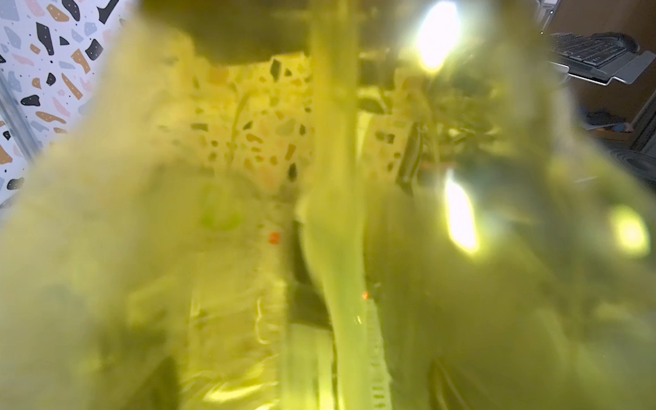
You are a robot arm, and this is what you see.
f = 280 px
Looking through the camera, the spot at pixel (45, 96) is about 0.675 meters away.
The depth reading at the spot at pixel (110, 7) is 0.594 meters.
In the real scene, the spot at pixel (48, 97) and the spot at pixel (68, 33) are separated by 0.177 meters, point to point.
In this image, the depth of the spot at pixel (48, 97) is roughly 0.677 meters.
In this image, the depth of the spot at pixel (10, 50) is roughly 0.610 meters.
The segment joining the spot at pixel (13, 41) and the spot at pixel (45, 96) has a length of 0.118 meters.
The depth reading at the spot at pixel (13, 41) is 0.602 meters.
